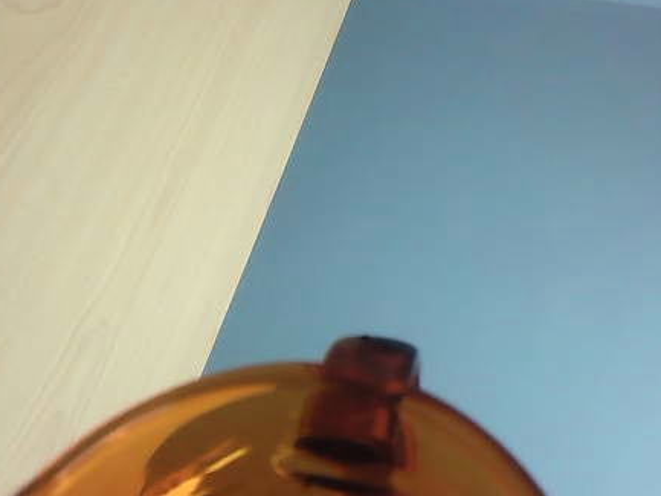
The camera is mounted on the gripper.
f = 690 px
The camera is separated from the spot at pixel (415, 118) by 206 cm.
The depth of the spot at pixel (365, 269) is 178 cm.
Between the spot at pixel (60, 397) and the spot at pixel (461, 41), the one that comes first in depth is the spot at pixel (60, 397).
The depth of the spot at pixel (516, 64) is 206 cm.
Relative to the camera, the spot at pixel (632, 432) sits at a depth of 133 cm.
The z-distance from the camera to the spot at pixel (341, 254) is 184 cm.
